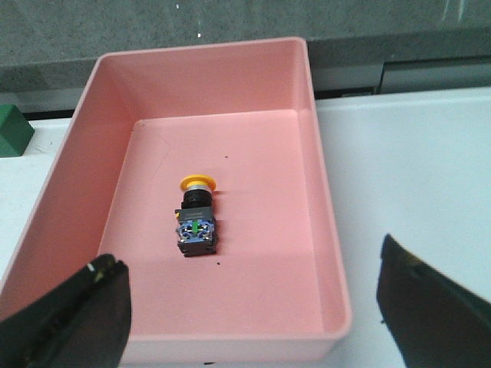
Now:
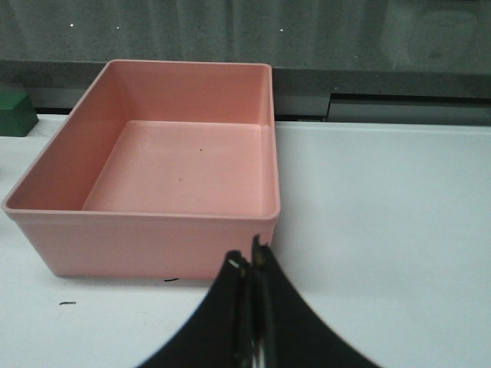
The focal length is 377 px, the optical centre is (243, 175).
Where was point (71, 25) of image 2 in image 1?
[51, 4]
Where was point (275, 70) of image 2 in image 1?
[310, 43]
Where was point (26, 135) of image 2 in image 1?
[22, 154]
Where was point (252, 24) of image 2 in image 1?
out of view
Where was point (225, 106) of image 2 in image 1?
[250, 93]
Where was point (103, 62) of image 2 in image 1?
[94, 57]
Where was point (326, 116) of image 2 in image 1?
[379, 87]
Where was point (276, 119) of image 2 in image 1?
[316, 100]
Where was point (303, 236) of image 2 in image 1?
[368, 279]
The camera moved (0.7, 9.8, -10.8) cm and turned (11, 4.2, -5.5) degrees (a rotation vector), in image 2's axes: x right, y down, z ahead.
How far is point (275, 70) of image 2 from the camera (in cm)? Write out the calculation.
Same point in image 1: (310, 43)
Lens distortion: small
Corrected for the turn = (310, 43) rotated by (-11, -4.2, 5.5) degrees = (288, 126)
Parallax in y = 126 - 70 = 56 px
Pixels from centre = 126 - 175 = -49 px
Depth = (focal length × move down - pixels from centre × move ahead) / parallax = (377 × 9.8 - (-49) × (-10.8)) / 56 = (3694.6 - 529.2) / 56 = 3165.4 / 56 = 56.5 cm
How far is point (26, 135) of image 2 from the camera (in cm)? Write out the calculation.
Same point in image 1: (22, 154)
Lens distortion: small
Corrected for the turn = (22, 154) rotated by (-11, -4.2, 5.5) degrees = (-18, 204)
Parallax in y = 204 - 135 = 69 px
Pixels from centre = 204 - 175 = 29 px
Depth = (focal length × move down - pixels from centre × move ahead) / parallax = (377 × 9.8 - 29 × (-10.8)) / 69 = (3694.6 - (-313.2)) / 69 = 4007.8 / 69 = 58.1 cm
